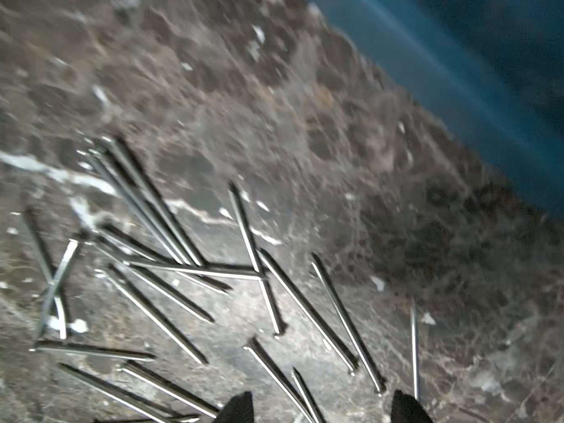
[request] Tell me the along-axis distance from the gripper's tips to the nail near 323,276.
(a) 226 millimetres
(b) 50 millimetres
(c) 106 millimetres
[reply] (b)
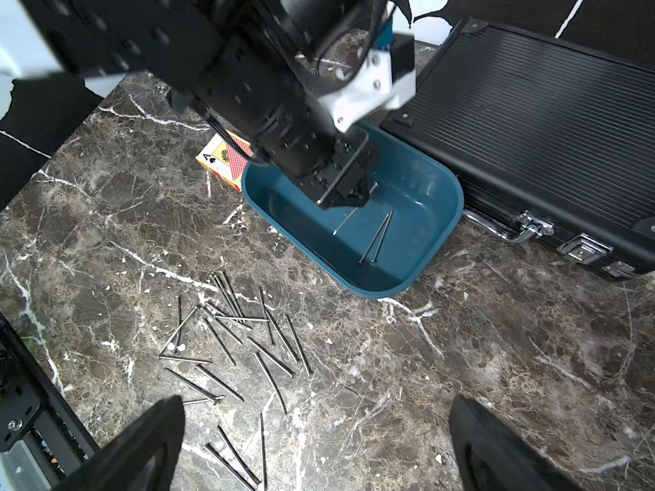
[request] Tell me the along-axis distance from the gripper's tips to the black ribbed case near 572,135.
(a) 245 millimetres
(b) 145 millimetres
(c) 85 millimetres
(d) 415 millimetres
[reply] (a)
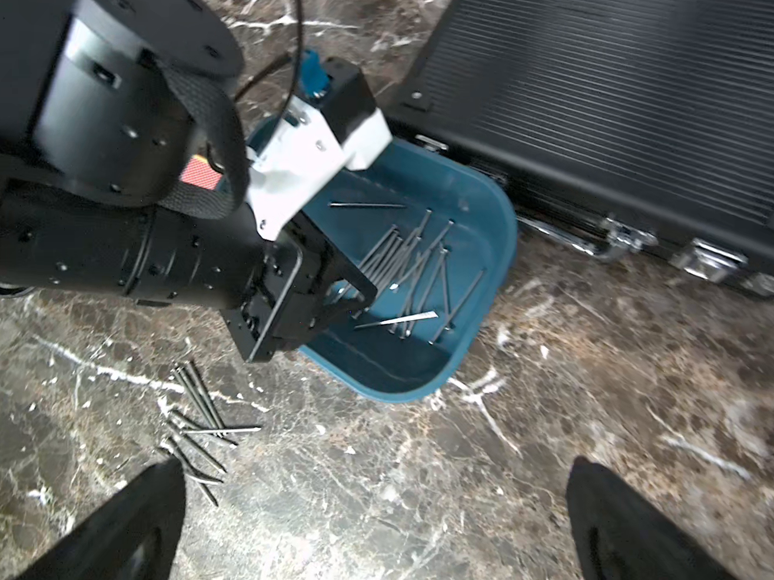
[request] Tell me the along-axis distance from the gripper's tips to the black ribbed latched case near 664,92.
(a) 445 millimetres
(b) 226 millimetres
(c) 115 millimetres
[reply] (b)
